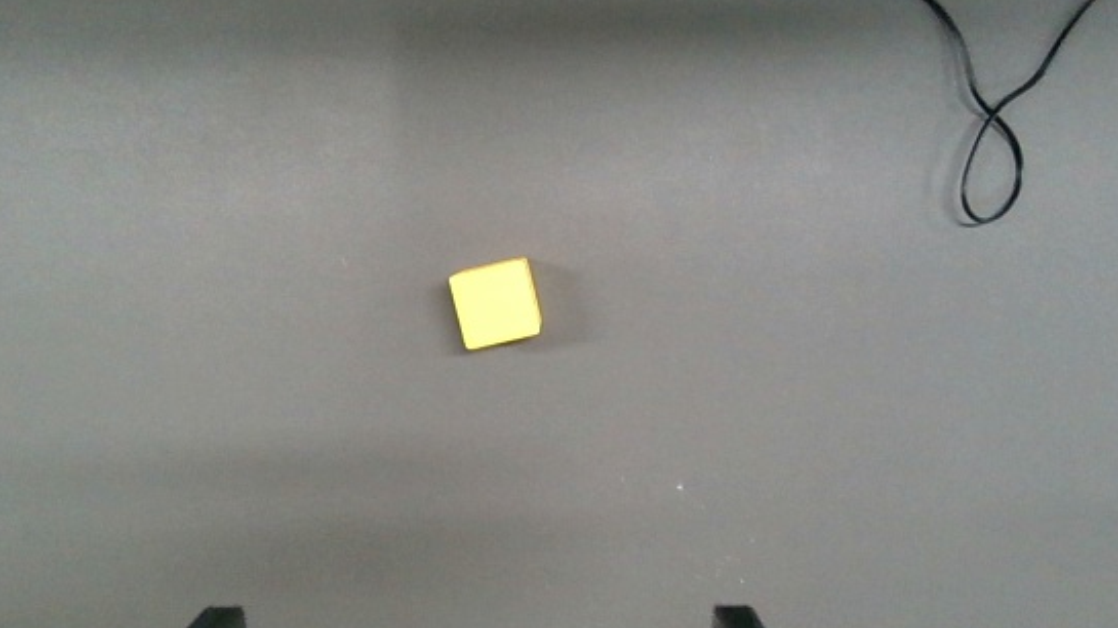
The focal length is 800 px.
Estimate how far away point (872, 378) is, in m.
0.57
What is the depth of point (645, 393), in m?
0.58
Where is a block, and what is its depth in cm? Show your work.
Position in the image: (495, 298)
Opposite edges: (456, 312), (536, 294)
Span in the image = sqrt((536 - 456)^2 + (312 - 294)^2) = 82 px
Physical span ≈ 5.3 cm
Distance from the camera = focal length * physical span / span in the image = 800 * 5.3 / 82 = 51.7 cm
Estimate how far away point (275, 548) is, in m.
0.61
